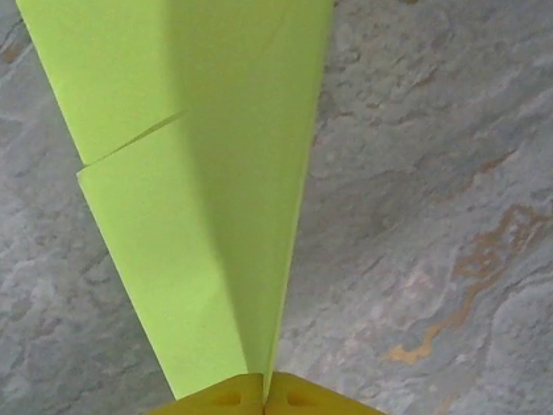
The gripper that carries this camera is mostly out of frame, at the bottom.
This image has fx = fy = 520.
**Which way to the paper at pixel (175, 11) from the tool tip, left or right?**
left

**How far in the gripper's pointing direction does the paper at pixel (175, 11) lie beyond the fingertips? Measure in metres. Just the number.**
0.049

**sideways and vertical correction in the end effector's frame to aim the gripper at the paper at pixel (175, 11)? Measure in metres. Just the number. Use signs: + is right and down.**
-0.019, -0.063

